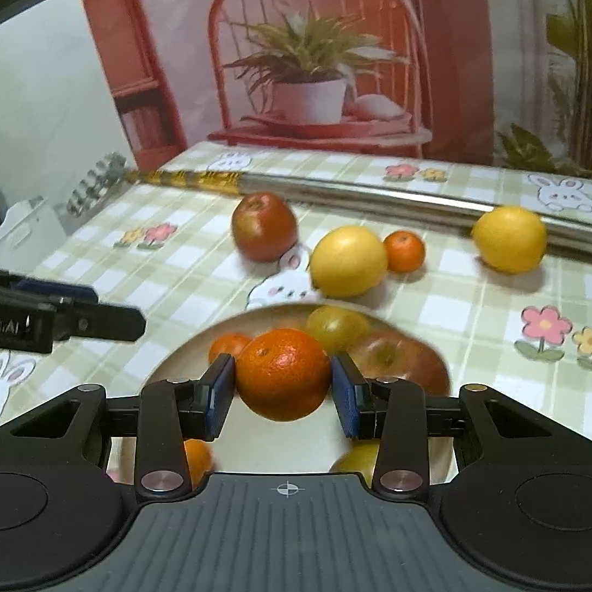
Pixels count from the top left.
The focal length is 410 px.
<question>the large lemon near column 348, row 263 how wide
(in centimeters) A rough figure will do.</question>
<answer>6 centimeters</answer>
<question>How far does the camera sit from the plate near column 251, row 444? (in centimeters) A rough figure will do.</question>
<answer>23 centimeters</answer>
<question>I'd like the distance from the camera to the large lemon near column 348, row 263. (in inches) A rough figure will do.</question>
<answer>12 inches</answer>
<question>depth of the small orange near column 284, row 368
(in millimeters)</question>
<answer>126 millimeters</answer>
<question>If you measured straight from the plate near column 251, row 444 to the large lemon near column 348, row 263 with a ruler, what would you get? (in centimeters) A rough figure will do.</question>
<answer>14 centimeters</answer>
